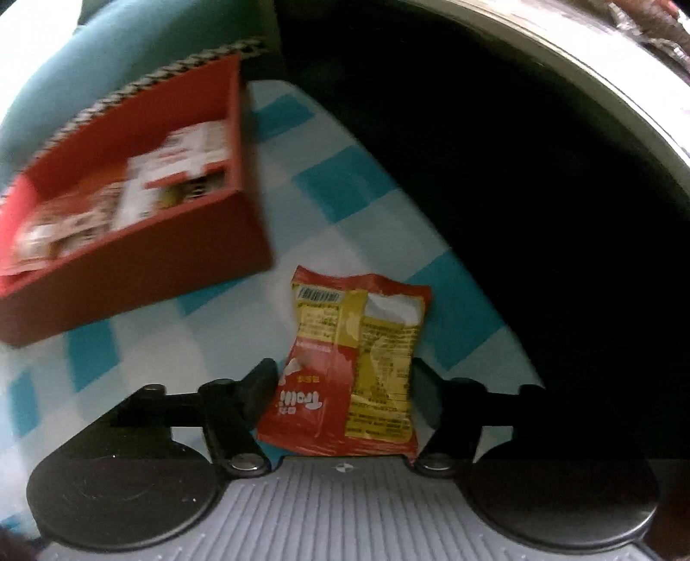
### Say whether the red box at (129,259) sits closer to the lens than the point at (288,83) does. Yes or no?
Yes

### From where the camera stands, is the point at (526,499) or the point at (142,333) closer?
point at (526,499)

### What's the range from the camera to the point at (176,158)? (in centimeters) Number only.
17.9

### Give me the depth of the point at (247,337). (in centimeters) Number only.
16.6

